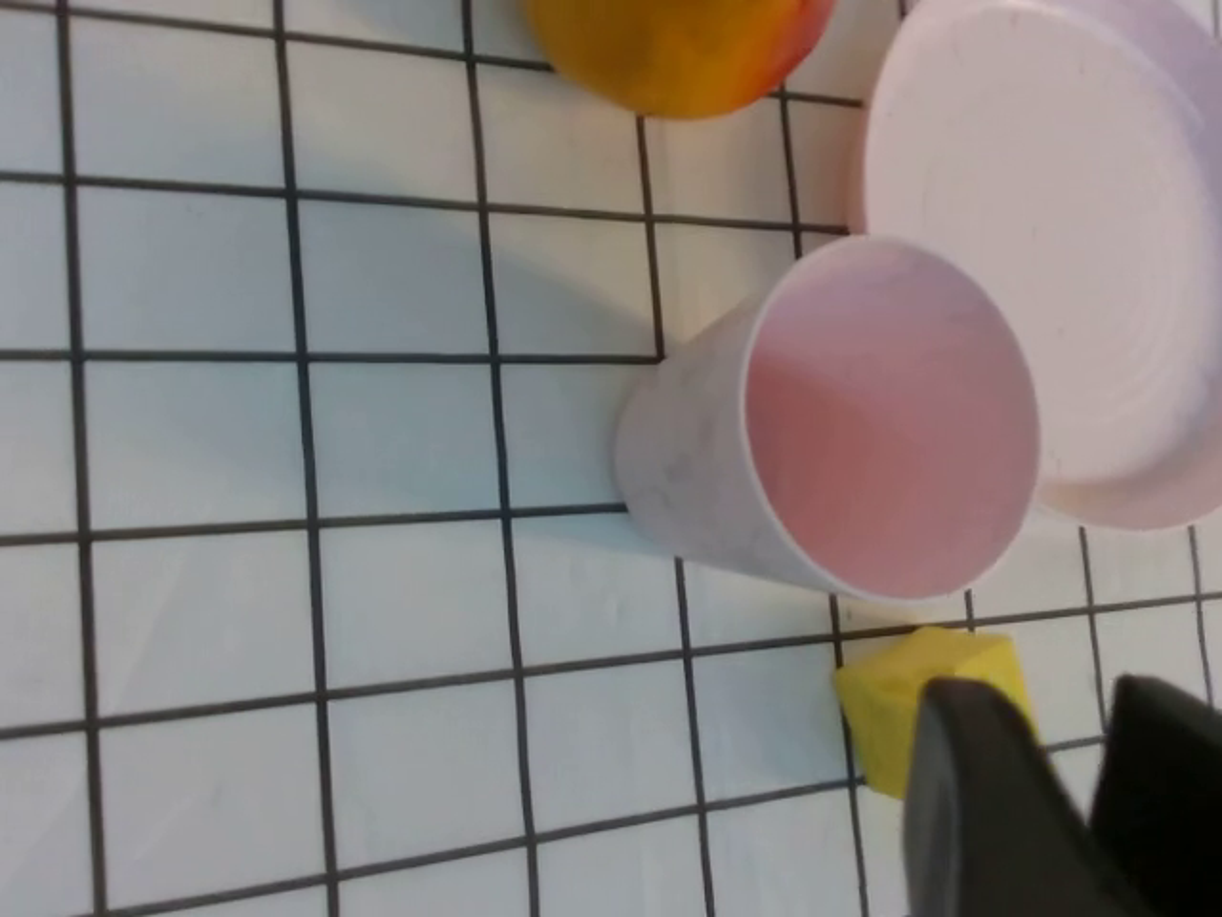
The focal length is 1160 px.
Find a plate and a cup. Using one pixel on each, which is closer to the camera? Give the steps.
Plate: pixel (1041, 148), depth ≈ 37.5 cm
Cup: pixel (837, 440), depth ≈ 30.0 cm
Compare the depths: 30.0 < 37.5
Answer: cup
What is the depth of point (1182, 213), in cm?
39.7
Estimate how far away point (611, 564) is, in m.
0.298
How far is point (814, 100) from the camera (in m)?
0.343
